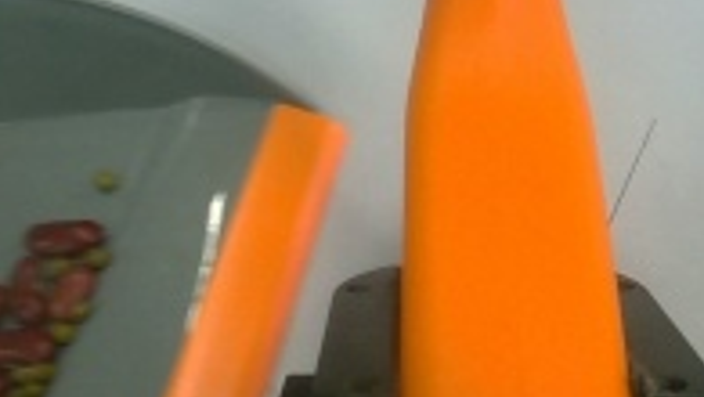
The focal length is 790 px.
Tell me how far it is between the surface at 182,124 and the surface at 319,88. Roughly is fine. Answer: Approx. 3 cm.
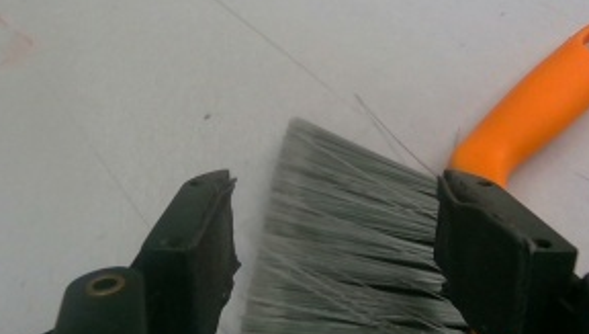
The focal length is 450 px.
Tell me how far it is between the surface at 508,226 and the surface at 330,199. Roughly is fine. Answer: Approx. 9 cm.
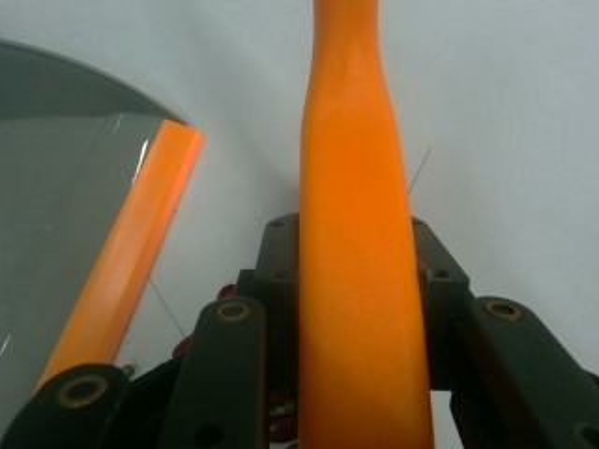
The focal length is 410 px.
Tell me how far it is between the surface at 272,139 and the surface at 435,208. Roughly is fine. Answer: Approx. 7 cm.
